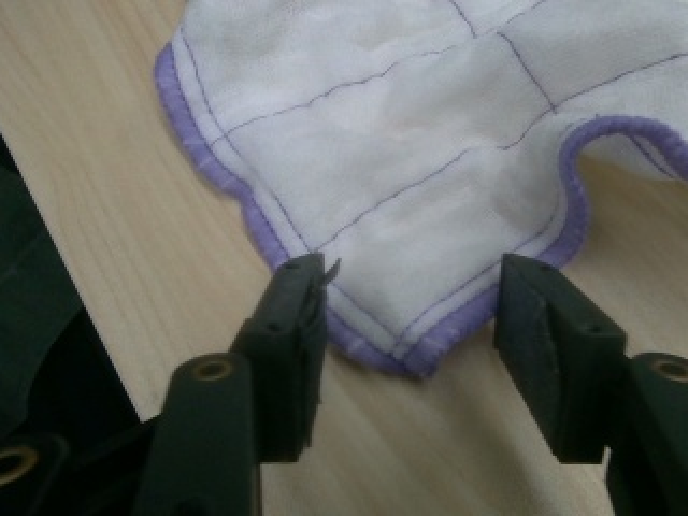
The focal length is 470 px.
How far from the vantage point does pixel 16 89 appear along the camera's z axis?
0.147 m

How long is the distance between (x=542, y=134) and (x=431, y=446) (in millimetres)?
74

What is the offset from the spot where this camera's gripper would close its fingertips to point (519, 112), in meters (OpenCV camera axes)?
(0.031, -0.044, 0.007)

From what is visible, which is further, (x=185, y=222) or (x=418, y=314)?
(x=185, y=222)

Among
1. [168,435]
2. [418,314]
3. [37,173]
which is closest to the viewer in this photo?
[168,435]

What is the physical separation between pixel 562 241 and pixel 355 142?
55mm

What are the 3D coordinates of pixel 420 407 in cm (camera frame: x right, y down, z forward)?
(1.8, 3.5, 10.9)

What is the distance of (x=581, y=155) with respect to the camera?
126 mm

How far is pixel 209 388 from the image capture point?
0.064 metres

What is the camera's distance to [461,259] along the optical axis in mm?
96

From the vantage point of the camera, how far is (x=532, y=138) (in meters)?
0.101

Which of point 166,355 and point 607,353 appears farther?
point 166,355

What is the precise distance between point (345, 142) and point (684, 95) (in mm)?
88

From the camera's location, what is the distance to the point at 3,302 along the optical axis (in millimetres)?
218

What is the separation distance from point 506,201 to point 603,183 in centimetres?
4.2

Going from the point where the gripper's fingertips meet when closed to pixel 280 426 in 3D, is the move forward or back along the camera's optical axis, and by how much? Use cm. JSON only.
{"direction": "back", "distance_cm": 3.9}

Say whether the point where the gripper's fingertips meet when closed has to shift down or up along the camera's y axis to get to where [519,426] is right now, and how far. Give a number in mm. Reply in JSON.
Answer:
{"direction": "down", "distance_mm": 33}

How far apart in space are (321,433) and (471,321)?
0.045m

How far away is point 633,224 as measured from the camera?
11.8 cm

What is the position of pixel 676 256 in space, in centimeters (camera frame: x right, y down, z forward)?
(8.5, 0.0, 11.5)

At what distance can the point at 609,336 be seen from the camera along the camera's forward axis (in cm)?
6.5

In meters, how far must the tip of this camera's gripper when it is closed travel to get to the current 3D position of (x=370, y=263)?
0.017

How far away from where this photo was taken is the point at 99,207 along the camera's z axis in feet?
0.434

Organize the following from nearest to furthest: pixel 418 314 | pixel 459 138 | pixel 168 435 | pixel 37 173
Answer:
pixel 168 435 < pixel 418 314 < pixel 459 138 < pixel 37 173

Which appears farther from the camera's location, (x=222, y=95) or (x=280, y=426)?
(x=222, y=95)

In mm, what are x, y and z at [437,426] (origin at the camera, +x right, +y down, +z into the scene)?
(22, 39, 108)
